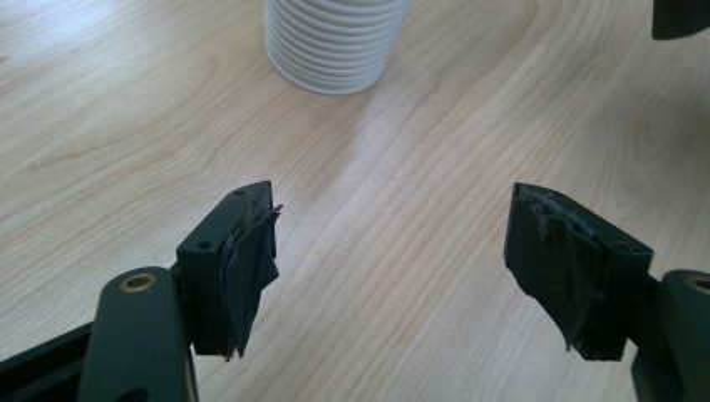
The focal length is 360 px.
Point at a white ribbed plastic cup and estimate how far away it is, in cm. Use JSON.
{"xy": [329, 37], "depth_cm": 17.4}
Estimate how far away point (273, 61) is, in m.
0.201
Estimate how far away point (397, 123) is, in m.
0.204
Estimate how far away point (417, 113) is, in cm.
21.0
